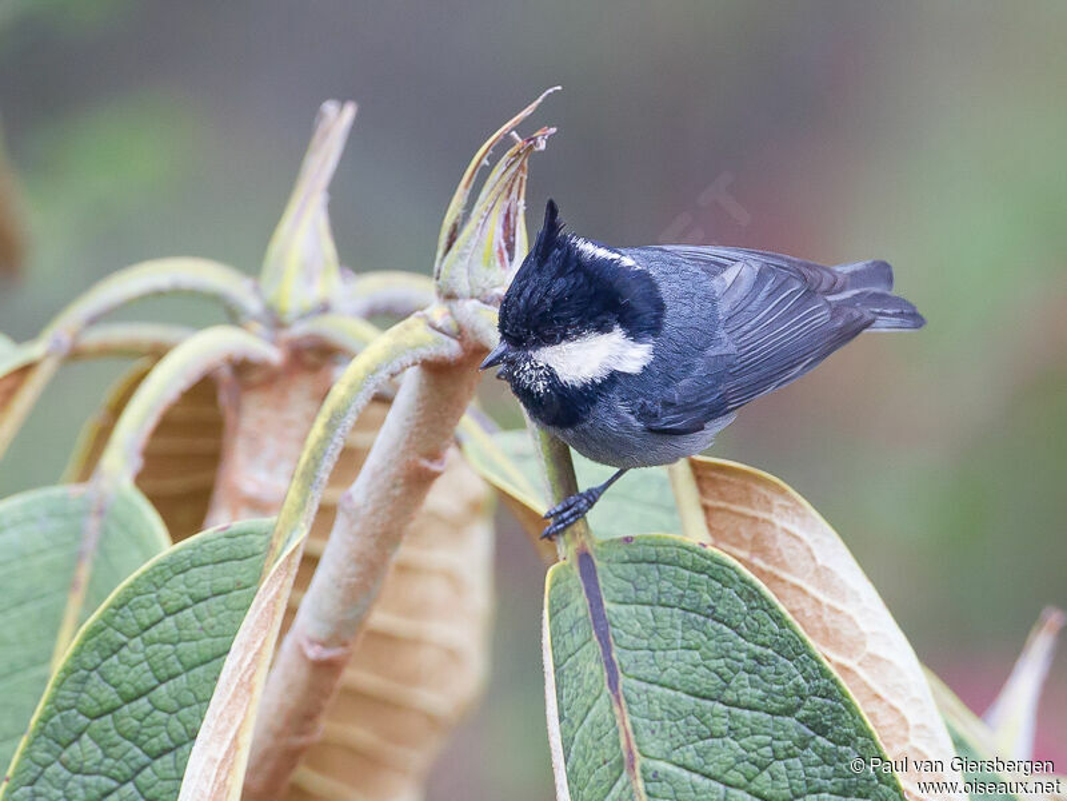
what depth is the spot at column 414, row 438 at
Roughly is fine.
The spot at column 414, row 438 sits about 345 millimetres away.

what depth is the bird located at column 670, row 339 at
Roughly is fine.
The bird located at column 670, row 339 sits about 424 millimetres away.

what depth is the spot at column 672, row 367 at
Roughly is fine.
The spot at column 672, row 367 sits about 425 millimetres away.

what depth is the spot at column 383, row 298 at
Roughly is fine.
The spot at column 383, row 298 sits about 412 millimetres away.

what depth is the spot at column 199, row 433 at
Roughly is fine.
The spot at column 199, row 433 sits about 452 millimetres away.

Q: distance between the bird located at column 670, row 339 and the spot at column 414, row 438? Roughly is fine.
I get 99 millimetres.

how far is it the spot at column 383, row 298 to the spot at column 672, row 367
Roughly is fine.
Somewhere around 71 millimetres.

